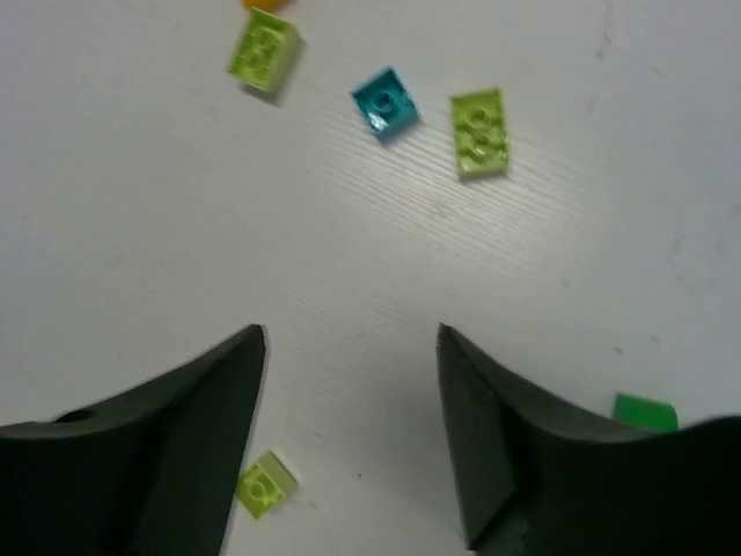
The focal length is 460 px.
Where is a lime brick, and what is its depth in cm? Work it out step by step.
Pixel: (481, 130)
Opposite edges: (474, 93), (486, 177)
Apparent size = √((486 - 474)² + (177 - 93)²) = 85 px
Physical size ≈ 5.1 cm
Distance from the camera = focal length × physical size / apparent size = 460 × 5.1 / 85 = 27.6 cm
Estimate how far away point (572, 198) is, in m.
0.285
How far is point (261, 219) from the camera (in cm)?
33.1
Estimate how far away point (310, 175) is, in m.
0.321
